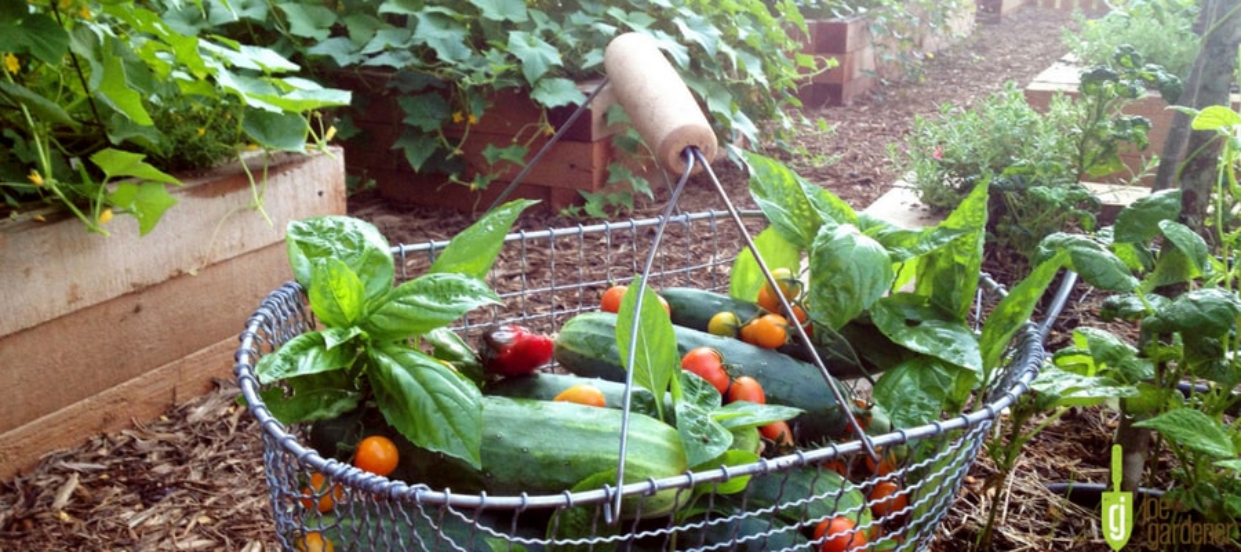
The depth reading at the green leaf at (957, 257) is 818 mm.
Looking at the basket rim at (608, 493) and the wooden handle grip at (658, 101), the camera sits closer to the basket rim.
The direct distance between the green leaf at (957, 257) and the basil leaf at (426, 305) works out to 296 mm.
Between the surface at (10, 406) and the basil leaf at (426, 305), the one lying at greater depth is the surface at (10, 406).
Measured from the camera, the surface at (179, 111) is 1203 mm away.
